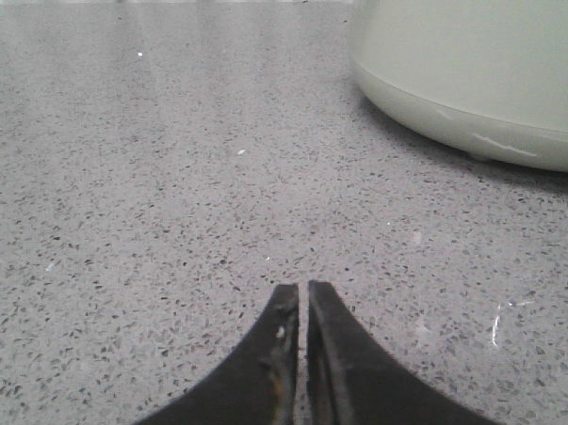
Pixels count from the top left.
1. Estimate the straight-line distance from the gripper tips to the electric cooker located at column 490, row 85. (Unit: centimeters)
Approximately 16.6 cm.
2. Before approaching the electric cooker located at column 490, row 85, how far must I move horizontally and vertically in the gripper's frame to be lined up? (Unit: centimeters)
9.1 cm to the right, then 4.8 cm up.
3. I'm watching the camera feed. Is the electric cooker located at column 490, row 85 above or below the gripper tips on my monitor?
Above.
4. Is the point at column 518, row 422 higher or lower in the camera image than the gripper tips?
Lower.
